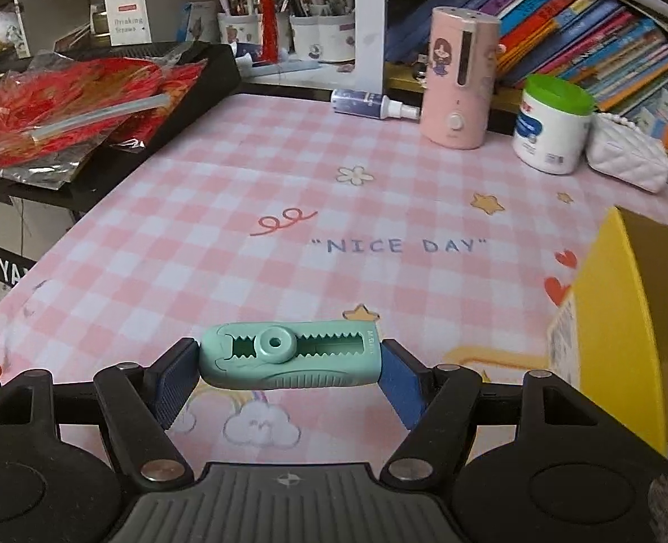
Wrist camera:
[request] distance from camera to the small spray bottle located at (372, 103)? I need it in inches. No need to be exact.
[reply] 21
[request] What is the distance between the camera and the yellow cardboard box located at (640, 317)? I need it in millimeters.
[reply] 156
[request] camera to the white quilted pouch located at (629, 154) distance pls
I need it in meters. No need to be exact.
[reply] 0.42
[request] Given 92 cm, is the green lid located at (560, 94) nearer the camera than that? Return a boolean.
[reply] True
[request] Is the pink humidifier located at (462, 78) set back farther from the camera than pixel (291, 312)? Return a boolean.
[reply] True
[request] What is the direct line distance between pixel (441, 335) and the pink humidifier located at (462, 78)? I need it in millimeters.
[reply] 295
